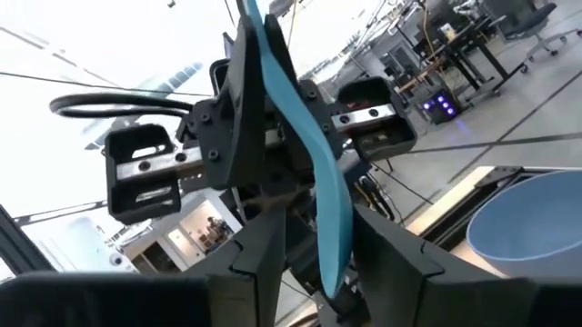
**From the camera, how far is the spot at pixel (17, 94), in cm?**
The spot at pixel (17, 94) sits about 262.8 cm away.

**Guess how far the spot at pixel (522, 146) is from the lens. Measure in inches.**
It's about 96.3 in away.

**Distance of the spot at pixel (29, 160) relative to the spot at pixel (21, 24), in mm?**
Around 1344 mm.

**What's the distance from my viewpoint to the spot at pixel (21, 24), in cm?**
Maybe 237.7 cm.

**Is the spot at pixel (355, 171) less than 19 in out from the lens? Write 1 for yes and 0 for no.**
0

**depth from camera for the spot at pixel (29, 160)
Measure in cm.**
I'd say 298.7 cm.

